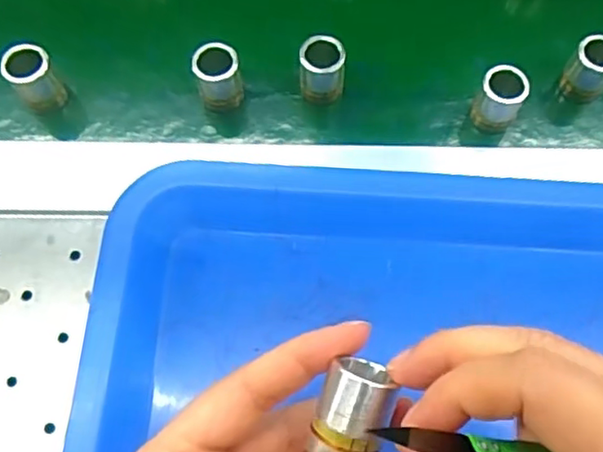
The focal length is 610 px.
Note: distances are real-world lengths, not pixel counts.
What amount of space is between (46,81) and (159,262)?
0.12m

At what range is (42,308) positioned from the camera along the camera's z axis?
293mm

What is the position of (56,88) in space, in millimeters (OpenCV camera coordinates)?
(-128, -72, 329)

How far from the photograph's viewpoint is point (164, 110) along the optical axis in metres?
0.33

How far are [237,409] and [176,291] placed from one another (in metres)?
0.10

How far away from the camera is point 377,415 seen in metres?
0.19

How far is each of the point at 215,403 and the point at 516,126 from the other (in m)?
0.22

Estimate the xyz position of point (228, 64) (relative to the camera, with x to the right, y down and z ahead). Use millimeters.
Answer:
(-37, -81, 309)

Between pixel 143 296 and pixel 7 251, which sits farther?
pixel 7 251

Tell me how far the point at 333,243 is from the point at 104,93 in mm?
153

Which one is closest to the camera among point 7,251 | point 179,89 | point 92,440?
point 92,440

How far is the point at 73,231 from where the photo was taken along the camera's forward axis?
0.30 metres

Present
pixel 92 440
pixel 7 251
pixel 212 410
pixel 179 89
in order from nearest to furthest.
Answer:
pixel 212 410
pixel 92 440
pixel 7 251
pixel 179 89

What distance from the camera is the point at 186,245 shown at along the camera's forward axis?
28.2 cm

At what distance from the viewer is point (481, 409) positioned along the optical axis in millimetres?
155

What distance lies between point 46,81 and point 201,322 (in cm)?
15.1

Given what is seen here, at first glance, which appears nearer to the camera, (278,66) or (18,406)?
(18,406)

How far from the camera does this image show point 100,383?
0.824ft

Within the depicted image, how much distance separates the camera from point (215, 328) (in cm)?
28.5

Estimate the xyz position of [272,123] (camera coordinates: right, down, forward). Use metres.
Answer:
(-0.015, -0.055, 0.330)

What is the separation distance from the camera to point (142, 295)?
0.27 m

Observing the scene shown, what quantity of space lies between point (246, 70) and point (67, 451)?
0.682 ft
